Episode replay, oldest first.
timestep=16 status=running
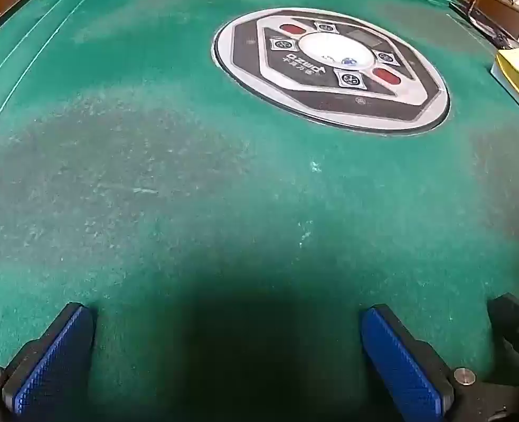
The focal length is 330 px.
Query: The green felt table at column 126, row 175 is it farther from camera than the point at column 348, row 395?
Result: Yes.
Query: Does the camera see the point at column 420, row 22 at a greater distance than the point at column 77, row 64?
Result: Yes.
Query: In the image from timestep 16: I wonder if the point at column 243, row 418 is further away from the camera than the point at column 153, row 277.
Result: No.
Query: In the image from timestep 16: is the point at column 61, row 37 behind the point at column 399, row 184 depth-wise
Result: Yes.
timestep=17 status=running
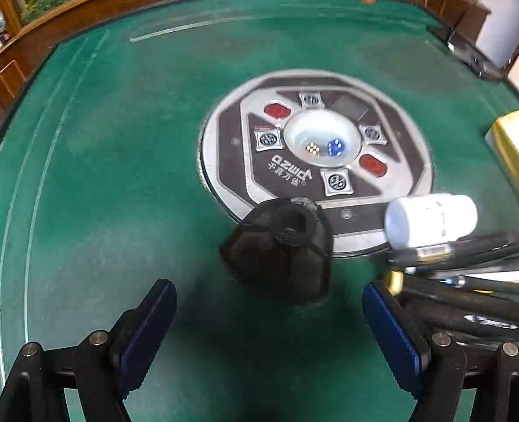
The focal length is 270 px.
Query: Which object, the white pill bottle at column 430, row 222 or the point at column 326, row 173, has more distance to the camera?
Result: The point at column 326, row 173.
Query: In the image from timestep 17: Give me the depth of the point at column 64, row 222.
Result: 7.0 inches.
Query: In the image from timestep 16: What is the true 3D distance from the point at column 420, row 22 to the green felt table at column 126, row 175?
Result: 15.5 inches.
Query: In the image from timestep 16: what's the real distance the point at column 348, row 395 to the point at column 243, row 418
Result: 1.5 inches.
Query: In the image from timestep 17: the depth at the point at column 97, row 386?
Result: 1.9 inches.
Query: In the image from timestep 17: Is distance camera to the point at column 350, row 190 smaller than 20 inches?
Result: Yes.
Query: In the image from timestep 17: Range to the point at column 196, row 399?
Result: 4.9 inches.
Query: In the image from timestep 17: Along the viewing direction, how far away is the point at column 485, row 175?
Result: 7.6 inches.
